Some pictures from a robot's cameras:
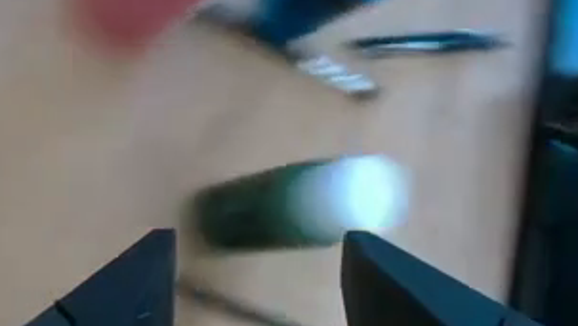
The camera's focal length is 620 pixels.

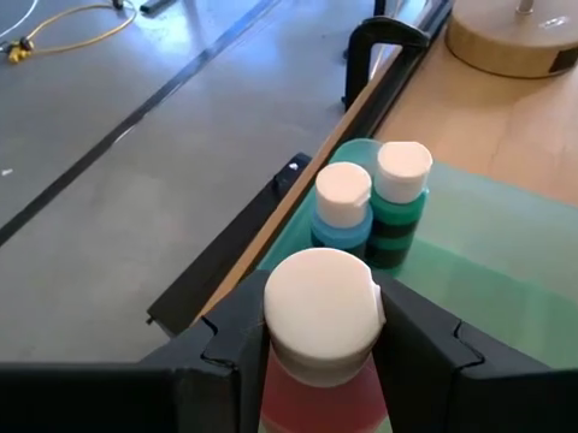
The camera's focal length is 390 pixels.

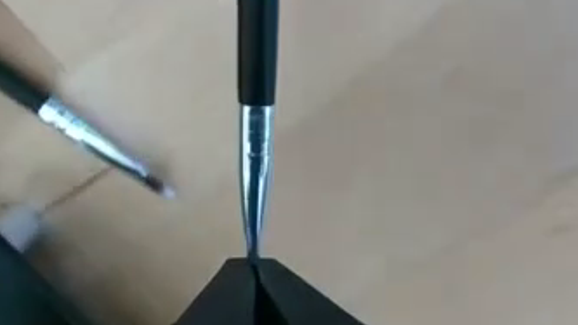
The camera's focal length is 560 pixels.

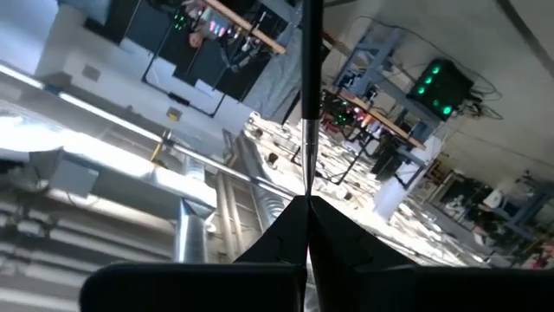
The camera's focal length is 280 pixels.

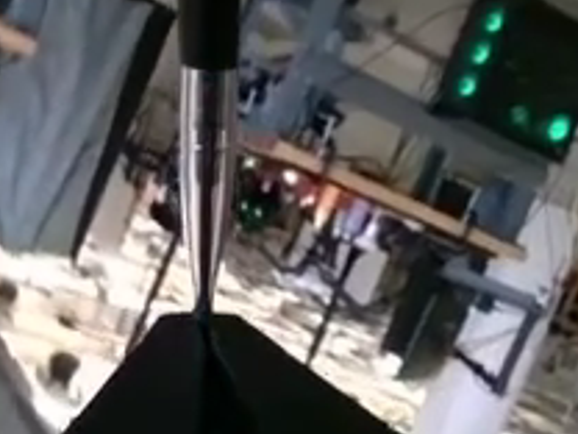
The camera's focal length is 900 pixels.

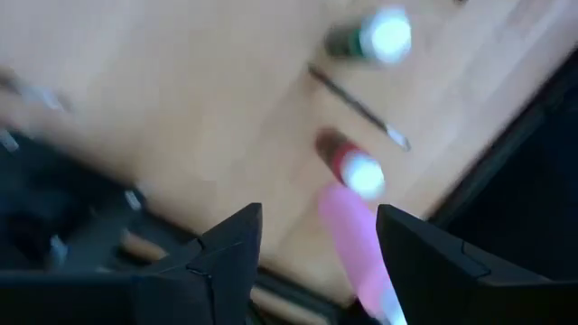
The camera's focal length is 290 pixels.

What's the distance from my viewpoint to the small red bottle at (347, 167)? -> 22.5cm.
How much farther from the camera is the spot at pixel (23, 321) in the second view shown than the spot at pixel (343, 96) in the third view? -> 103.4cm.
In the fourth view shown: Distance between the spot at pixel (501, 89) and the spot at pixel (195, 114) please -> 422.2cm.
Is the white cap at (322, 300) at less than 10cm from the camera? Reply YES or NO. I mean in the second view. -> YES.
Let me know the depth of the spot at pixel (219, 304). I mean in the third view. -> 8.1cm.
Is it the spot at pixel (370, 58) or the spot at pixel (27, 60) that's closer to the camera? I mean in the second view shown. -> The spot at pixel (370, 58).
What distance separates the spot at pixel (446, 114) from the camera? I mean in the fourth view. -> 306.4cm.
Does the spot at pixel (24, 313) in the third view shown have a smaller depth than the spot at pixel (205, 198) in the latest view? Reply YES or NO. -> YES.
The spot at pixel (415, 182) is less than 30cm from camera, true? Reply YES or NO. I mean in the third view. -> YES.
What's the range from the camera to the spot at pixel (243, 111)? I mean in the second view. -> 173.6cm.
